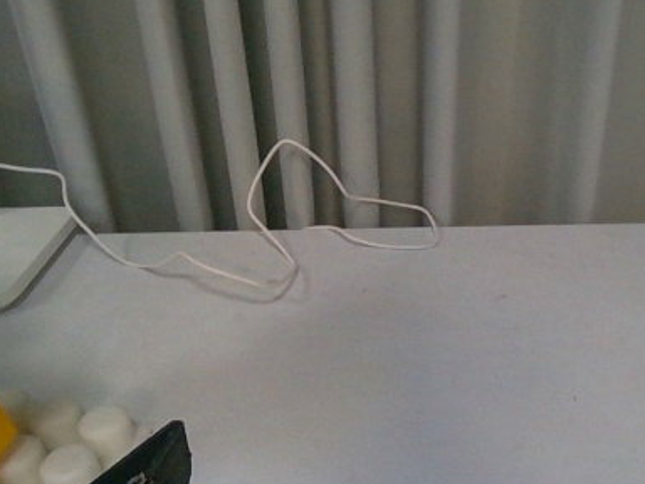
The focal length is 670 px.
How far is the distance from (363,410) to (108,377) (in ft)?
0.567

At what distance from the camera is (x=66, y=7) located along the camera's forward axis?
600mm

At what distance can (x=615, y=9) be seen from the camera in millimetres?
522

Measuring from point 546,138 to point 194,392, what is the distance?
1.298 feet

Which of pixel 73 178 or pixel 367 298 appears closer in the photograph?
pixel 367 298

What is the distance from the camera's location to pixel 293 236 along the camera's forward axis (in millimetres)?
613

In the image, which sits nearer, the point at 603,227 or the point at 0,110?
the point at 603,227

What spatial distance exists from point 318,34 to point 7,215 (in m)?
0.328

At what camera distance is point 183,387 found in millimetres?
434

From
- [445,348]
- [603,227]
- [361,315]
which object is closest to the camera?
[445,348]

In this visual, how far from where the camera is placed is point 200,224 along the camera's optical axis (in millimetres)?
668

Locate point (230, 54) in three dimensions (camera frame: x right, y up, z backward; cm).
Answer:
(-7.4, 15.4, -57.4)

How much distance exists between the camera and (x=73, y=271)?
1.914 ft

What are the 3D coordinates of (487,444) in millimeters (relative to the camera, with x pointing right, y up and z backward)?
(93, -114, -364)

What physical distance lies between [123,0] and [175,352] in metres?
0.314

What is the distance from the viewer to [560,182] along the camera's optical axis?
62.0 cm

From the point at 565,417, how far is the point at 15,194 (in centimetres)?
54.9

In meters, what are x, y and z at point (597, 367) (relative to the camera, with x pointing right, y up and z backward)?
(0.178, -0.081, -0.415)

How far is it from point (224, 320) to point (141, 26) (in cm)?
26.2

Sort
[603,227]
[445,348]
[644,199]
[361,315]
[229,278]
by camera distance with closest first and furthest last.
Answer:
[445,348] → [361,315] → [229,278] → [603,227] → [644,199]

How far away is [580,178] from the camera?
597mm

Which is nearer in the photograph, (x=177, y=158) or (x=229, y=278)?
(x=229, y=278)

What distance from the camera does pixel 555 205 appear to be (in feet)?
2.079
